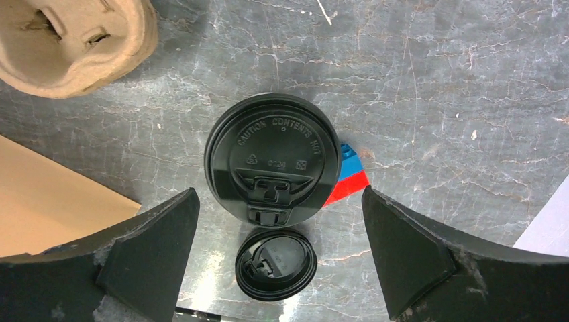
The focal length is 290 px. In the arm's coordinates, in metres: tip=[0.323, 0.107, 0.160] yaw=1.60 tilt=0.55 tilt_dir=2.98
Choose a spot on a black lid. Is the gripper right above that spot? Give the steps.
Black lid: pixel (273, 154)
Going straight down, the gripper lands at: (274, 169)
Gap right in the picture ≈ -0.001 m
Gap up in the picture ≈ 0.011 m
Picture right, in the arm's axes = (cos(yaw), sin(yaw)) = (cos(1.60), sin(1.60)) = (-0.029, 1.000)
Picture up, in the arm's axes = (-sin(yaw), cos(yaw)) = (-1.000, -0.029)
Move = gap right · picture right + gap up · picture up = -0.001 · (-0.029, 1.000) + 0.011 · (-1.000, -0.029) = (-0.011, -0.001) m
New position = tip + move = (0.323, 0.107) + (-0.011, -0.001) = (0.312, 0.106) m
Length of the move = √((-0.011)² + (-0.001)²) = 0.011 m
Lined up (within 0.02 m)? 0.011 < 0.02, so yes
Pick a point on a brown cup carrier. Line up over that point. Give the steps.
Brown cup carrier: pixel (76, 43)
Going straight down, the gripper lands at: (274, 169)
Gap right in the picture ≈ -0.143 m
Gap up in the picture ≈ 0.078 m
Picture right, in the arm's axes = (cos(yaw), sin(yaw)) = (cos(1.60), sin(1.60)) = (-0.029, 1.000)
Picture up, in the arm's axes = (-sin(yaw), cos(yaw)) = (-1.000, -0.029)
Move = gap right · picture right + gap up · picture up = -0.143 · (-0.029, 1.000) + 0.078 · (-1.000, -0.029) = (-0.074, -0.145) m
New position = tip + move = (0.323, 0.107) + (-0.074, -0.145) = (0.249, -0.038) m
Length of the move = √((-0.074)² + (-0.145)²) = 0.163 m
Lined up already (within 0.02 m)? 0.163 ≥ 0.02, so no
